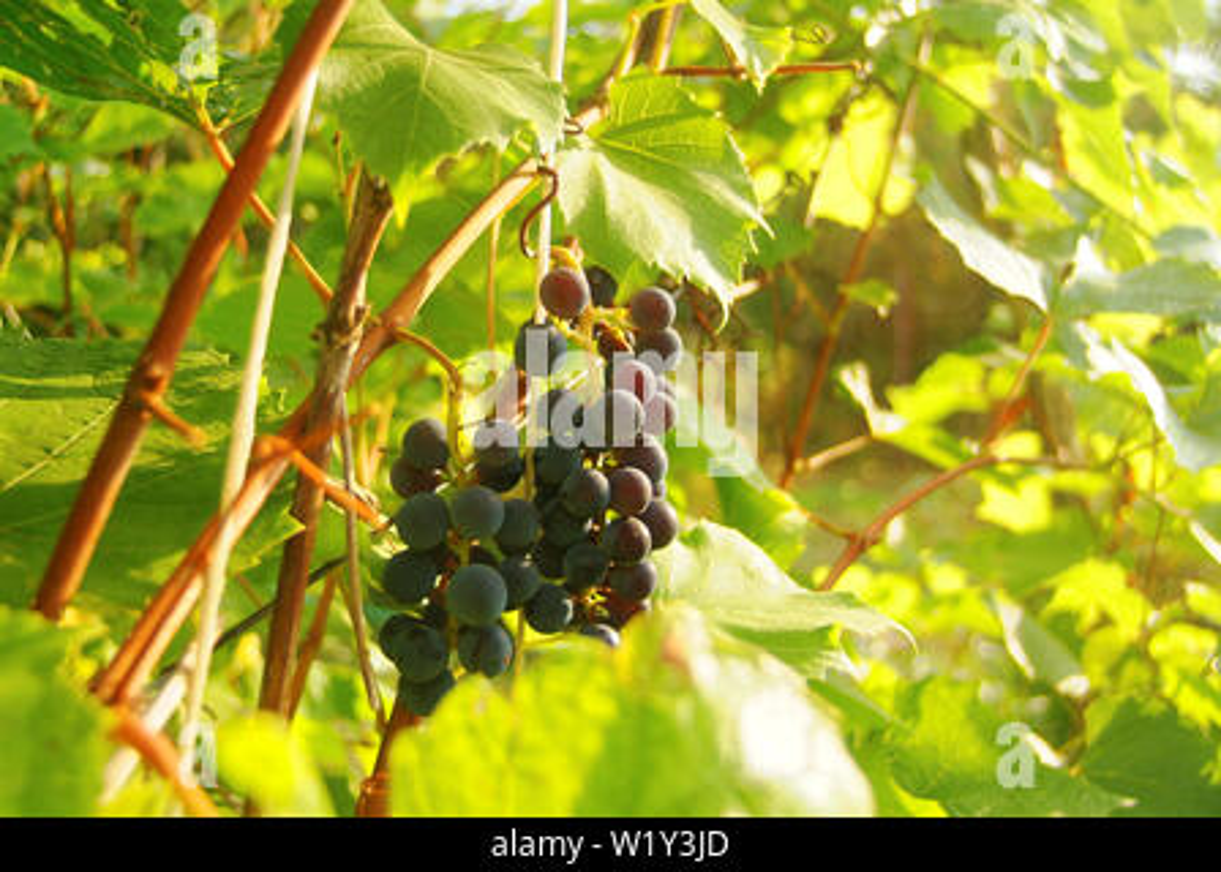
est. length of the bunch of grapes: 15 cm
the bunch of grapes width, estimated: 9 cm
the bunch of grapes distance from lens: 54 cm
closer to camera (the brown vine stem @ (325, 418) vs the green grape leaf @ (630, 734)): The green grape leaf
